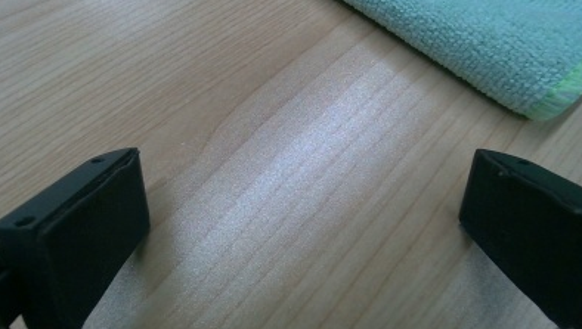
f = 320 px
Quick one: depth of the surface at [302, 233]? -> 9.5 cm.
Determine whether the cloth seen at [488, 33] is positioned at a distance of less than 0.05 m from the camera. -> No.
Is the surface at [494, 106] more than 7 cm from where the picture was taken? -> Yes.
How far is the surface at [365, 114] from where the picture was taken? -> 11.1 cm.
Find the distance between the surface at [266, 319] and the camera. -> 8.6 cm.
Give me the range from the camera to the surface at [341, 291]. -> 8.9 cm.
